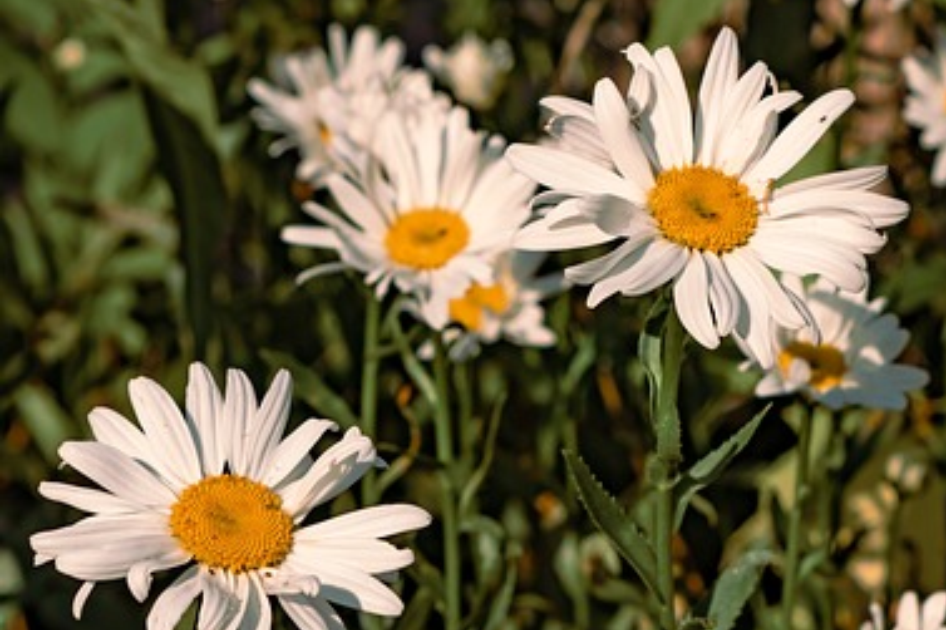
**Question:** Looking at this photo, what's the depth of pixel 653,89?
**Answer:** approx. 0.71 m

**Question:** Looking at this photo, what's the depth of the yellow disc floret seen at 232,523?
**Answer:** approx. 0.67 m

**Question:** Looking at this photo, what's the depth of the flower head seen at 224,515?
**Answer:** approx. 0.67 m

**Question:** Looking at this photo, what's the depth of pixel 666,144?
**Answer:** approx. 0.71 m

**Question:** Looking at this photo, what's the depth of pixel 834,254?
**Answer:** approx. 0.68 m

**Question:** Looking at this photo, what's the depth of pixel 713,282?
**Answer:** approx. 0.68 m

